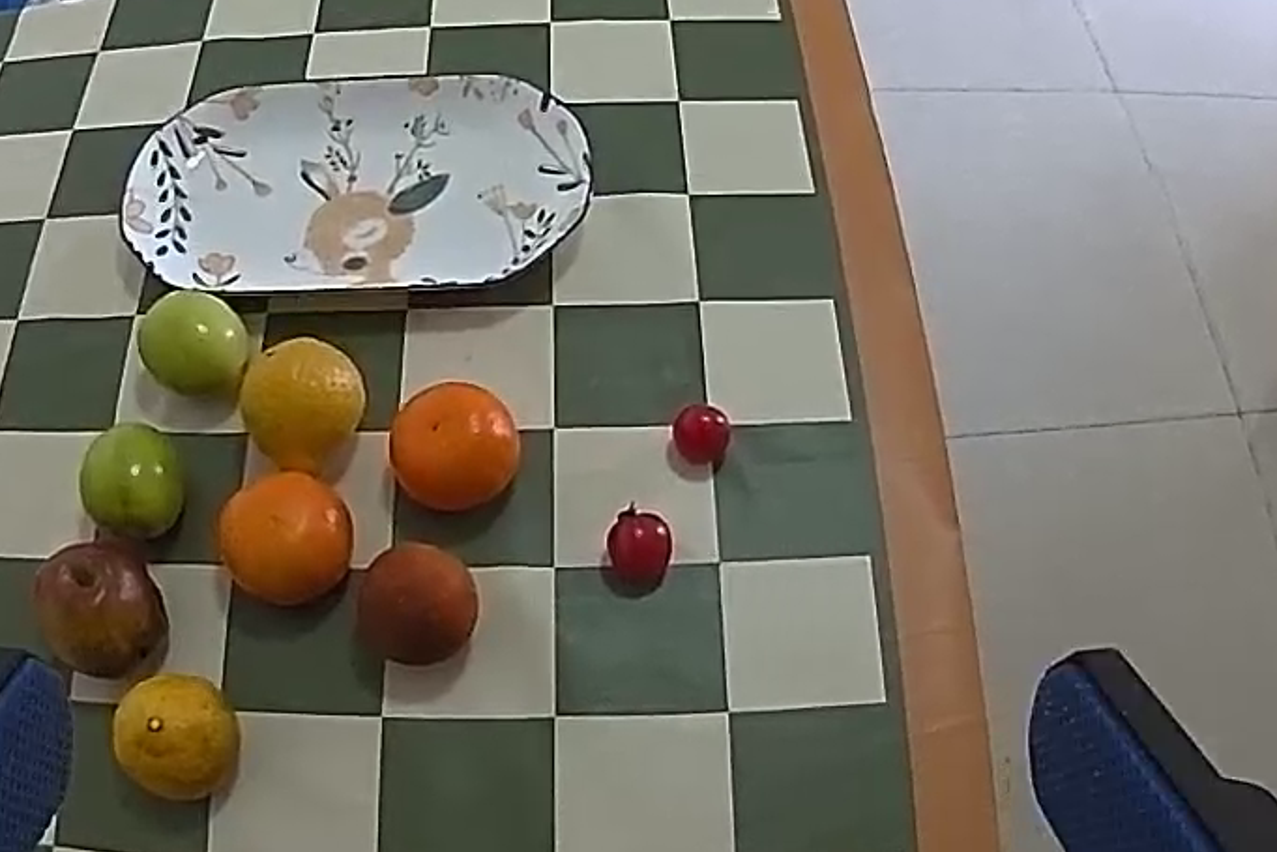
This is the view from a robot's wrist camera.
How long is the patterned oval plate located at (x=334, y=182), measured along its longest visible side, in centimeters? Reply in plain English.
Around 27.5 centimetres long.
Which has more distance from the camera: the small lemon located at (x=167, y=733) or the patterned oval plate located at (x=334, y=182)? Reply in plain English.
the patterned oval plate
